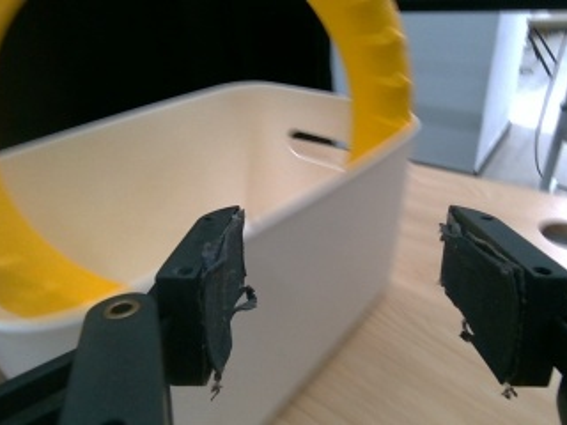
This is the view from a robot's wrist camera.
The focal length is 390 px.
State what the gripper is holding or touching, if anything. The gripper isn't holding anything; its jaws are open.
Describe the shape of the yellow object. Curved, like a ring or arc
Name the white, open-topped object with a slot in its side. A plastic bin
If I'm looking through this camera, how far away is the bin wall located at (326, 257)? About 22.0 cm.
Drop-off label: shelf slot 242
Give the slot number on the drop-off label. 242
